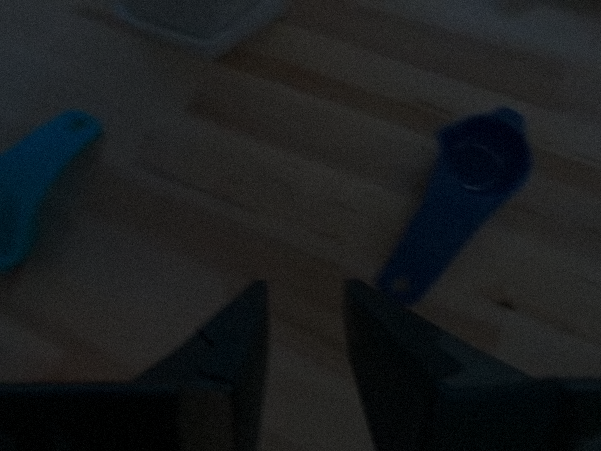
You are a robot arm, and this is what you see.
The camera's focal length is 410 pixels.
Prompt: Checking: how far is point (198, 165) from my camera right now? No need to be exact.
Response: Estimated at 28cm.

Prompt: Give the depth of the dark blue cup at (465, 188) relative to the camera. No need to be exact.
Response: Around 25cm.

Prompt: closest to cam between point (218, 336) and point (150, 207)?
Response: That's point (218, 336).

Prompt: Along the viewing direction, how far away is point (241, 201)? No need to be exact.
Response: Estimated at 27cm.

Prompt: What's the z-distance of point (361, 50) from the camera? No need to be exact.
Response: About 29cm from the camera.

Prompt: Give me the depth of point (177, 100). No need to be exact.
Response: Estimated at 28cm.

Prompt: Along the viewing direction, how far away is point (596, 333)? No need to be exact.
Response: Roughly 26cm.

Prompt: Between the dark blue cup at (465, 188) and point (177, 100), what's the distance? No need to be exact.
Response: roughly 20cm

